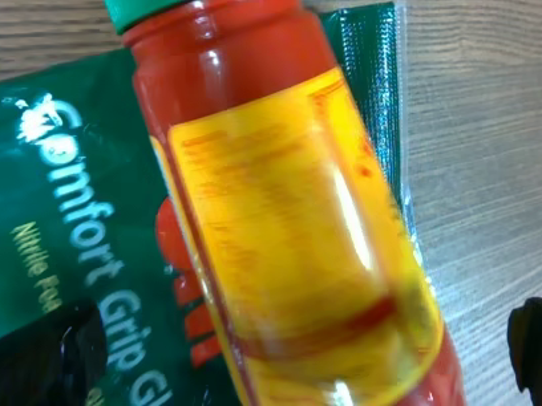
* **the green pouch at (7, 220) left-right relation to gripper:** left
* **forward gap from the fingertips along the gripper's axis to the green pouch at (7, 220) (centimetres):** 1
